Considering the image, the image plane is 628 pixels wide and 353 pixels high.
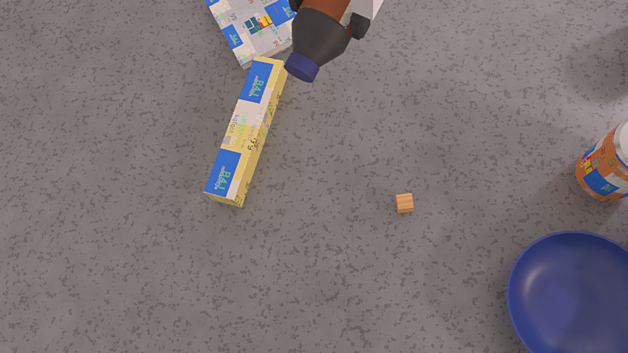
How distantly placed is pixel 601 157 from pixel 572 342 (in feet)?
0.713

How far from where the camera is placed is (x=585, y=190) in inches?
23.27

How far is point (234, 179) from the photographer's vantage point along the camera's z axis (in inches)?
24.28

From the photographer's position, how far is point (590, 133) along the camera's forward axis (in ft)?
2.037

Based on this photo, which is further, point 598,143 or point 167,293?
point 167,293

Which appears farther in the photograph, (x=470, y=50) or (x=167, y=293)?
(x=470, y=50)

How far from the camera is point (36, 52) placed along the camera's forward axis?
77.3 cm

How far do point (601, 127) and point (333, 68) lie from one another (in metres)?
0.378

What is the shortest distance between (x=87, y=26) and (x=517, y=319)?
784mm

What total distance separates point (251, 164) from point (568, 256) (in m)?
0.421

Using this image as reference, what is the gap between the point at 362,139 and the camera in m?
0.656

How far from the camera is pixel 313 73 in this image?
410 millimetres

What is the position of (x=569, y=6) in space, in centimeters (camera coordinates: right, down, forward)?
(37.8, -25.2, 68.4)

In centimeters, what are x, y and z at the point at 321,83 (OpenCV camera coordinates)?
(1.1, -13.9, 69.2)

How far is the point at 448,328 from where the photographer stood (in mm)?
565

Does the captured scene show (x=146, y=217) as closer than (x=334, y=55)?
No

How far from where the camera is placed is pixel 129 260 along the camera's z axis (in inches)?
25.20

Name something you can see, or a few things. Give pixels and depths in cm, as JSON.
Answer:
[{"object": "cube", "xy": [404, 203], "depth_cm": 60.0}, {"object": "bottle", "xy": [318, 36], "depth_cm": 39.6}, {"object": "box", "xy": [247, 132], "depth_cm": 63.7}, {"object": "bowl", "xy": [570, 294], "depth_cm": 55.8}]
